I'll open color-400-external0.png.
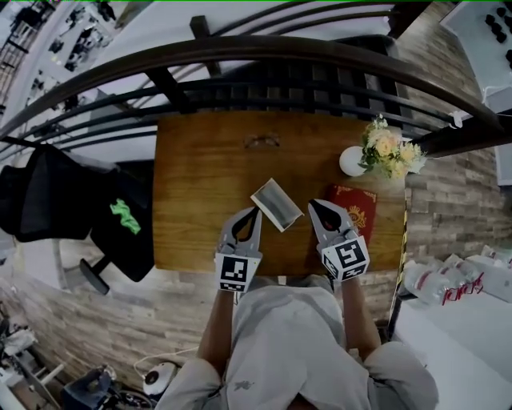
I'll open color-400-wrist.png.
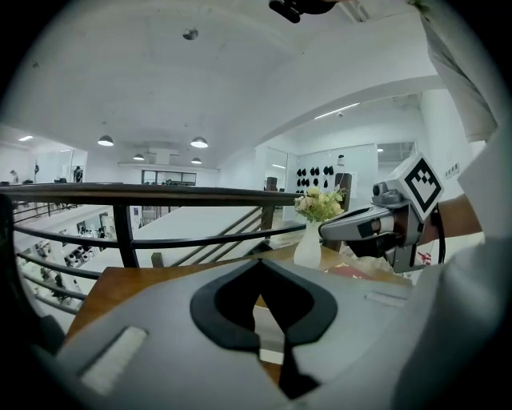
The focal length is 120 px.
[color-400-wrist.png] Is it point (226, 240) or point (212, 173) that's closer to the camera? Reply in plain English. The closer one is point (226, 240).
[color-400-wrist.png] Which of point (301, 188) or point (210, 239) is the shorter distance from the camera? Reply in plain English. The closer one is point (210, 239).
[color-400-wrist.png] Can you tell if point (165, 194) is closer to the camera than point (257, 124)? yes
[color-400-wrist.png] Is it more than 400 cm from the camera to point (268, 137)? no
